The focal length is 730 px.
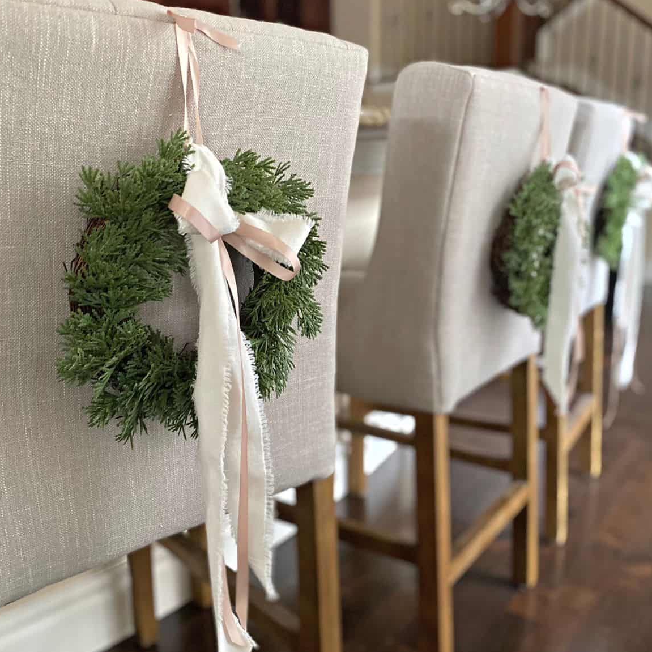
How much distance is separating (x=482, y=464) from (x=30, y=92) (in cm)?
120

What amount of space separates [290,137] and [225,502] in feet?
1.06

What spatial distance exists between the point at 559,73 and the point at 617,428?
12.6 ft

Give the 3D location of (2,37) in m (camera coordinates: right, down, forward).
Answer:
(-0.21, -0.19, 0.47)

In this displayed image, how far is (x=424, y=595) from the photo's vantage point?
3.70ft

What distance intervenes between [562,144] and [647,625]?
86cm

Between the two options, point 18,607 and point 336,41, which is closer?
point 336,41

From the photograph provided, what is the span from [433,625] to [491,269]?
55 centimetres

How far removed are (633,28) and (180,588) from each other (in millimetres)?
5056

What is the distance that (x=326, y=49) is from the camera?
65 centimetres

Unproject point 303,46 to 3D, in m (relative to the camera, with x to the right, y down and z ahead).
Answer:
(-0.02, -0.24, 0.63)

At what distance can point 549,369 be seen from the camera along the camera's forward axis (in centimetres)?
121

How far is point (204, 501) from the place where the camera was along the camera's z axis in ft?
1.98

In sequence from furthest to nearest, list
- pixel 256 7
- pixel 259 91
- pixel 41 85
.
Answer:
pixel 256 7, pixel 259 91, pixel 41 85

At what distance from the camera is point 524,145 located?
105 cm

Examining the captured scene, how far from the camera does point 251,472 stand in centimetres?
61

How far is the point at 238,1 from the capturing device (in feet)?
11.7

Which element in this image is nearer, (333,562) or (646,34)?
(333,562)

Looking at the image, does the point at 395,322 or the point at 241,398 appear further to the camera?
the point at 395,322

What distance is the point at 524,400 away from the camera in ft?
4.51

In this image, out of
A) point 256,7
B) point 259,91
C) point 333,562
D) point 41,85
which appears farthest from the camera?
point 256,7

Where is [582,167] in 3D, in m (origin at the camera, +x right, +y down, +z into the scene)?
(0.50, -0.31, 1.42)

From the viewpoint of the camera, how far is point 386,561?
1.53 meters
